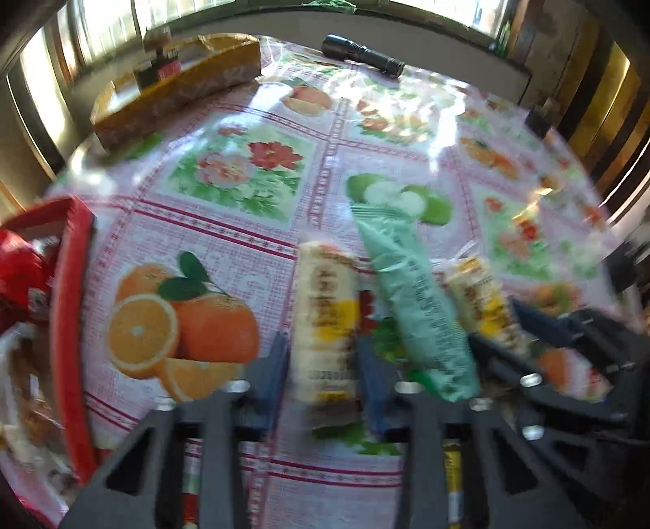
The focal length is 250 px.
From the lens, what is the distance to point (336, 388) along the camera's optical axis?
0.337 feet

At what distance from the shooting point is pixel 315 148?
189 mm

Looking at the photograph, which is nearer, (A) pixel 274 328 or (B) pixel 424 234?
(A) pixel 274 328

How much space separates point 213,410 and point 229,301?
7.0cm

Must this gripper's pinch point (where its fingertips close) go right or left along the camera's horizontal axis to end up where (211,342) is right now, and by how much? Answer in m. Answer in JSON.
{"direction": "left", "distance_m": 0.056}

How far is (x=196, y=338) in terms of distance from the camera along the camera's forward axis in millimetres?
113

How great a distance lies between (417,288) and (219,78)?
0.826 ft

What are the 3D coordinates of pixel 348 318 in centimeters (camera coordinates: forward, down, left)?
(11.9, 2.1, -1.2)

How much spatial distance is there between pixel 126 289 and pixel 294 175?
0.445 feet

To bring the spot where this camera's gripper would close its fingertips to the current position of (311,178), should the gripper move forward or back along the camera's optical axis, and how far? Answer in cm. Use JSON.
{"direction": "forward", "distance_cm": 4.4}

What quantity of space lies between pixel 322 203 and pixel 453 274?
3.86 inches

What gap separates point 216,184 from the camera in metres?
0.15

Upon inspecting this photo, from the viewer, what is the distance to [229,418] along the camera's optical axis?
0.06m

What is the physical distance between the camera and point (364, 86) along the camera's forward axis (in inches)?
10.70

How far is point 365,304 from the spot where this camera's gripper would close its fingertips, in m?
0.03

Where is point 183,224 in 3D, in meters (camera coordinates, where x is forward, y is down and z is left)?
(0.132, -0.031, 0.084)

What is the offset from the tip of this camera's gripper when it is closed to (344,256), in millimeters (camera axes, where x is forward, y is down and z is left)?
(2, -45, -12)

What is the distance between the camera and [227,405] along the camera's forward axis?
0.07 m

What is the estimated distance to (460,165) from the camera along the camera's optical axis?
209mm

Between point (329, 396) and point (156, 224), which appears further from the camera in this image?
point (156, 224)

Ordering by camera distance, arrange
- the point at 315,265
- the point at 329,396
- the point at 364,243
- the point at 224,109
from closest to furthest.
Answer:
the point at 329,396 < the point at 315,265 < the point at 364,243 < the point at 224,109

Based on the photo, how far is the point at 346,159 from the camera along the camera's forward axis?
0.625 ft

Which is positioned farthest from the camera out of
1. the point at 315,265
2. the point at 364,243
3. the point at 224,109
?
the point at 224,109

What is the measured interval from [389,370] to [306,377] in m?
0.04

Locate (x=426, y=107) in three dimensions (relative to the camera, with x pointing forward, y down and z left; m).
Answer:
(0.267, -0.231, -0.143)

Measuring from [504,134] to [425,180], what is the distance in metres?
0.26

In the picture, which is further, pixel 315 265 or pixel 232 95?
pixel 232 95
